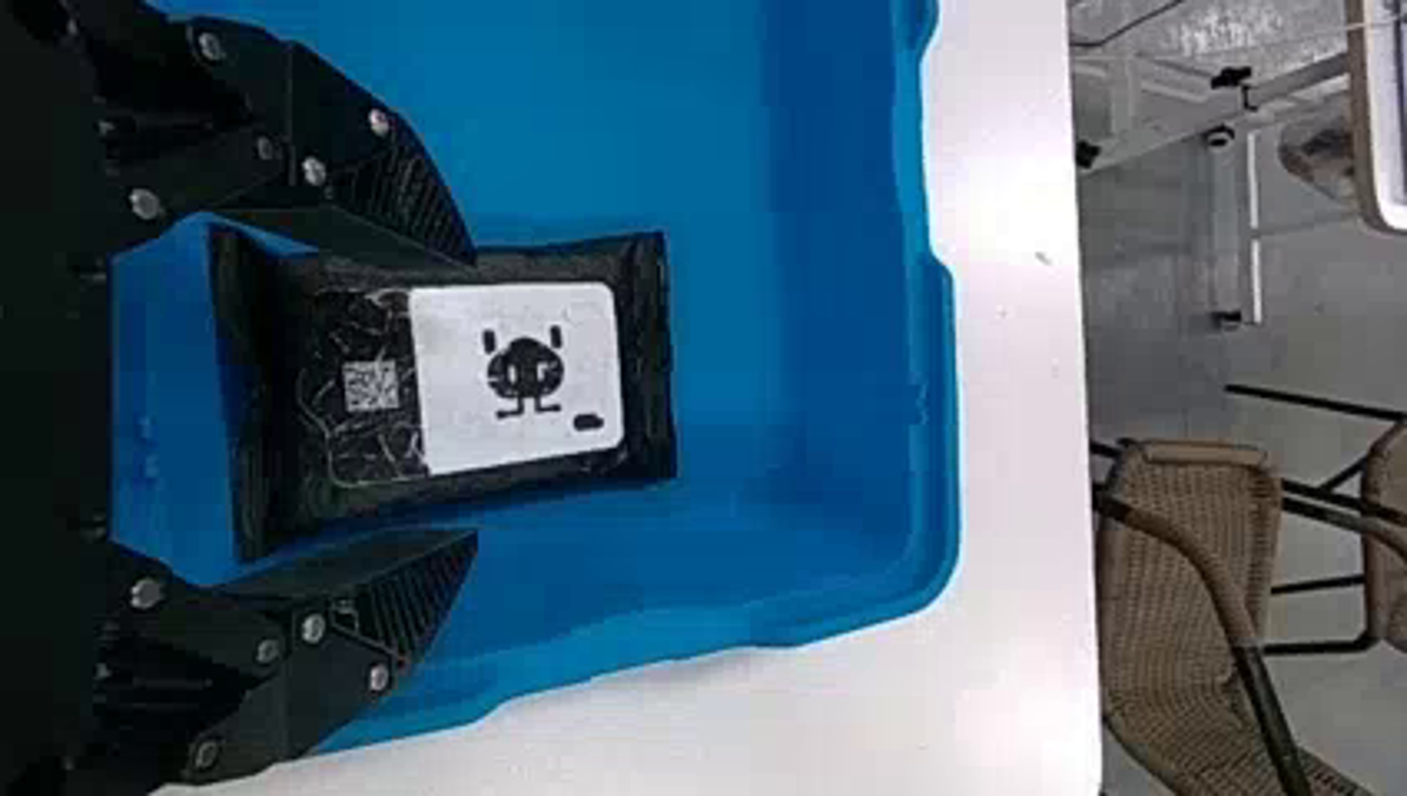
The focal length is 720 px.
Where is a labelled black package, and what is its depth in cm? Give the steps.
Location: (446, 386)
Edge pixels: (232, 392), (669, 356)
Size in pixels = sqrt((669 - 232)**2 + (392 - 356)**2) = 438 px
Real size ~ 12.6 cm
Depth = focal length * real size / size in pixels = 720 * 12.6 / 438 = 20.7 cm
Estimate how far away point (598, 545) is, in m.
0.256
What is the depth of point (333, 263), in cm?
20.2
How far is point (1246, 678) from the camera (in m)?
0.728
